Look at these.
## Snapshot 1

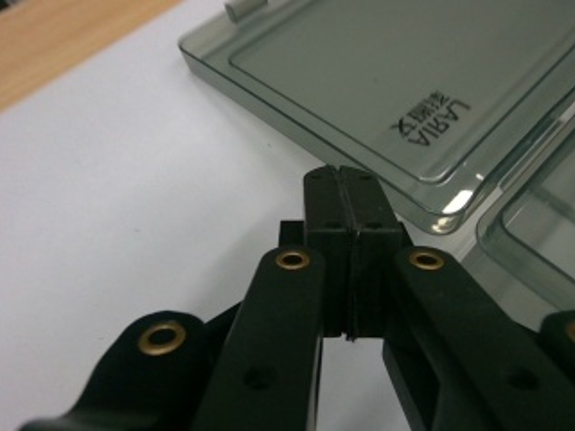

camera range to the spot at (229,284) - 130 millimeters.
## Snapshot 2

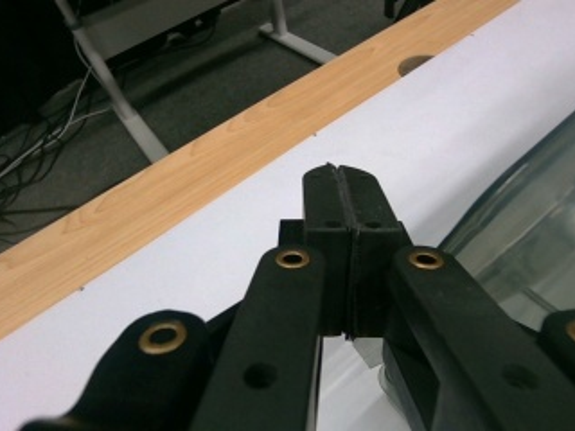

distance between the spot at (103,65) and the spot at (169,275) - 1379 millimeters.
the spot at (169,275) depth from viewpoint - 256 millimeters.
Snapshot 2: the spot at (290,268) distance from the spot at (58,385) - 211 millimeters.
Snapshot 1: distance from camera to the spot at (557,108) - 149 millimeters.
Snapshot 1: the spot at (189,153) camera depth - 156 millimeters.
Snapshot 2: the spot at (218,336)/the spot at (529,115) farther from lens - The spot at (529,115).
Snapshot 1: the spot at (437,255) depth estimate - 78 millimeters.
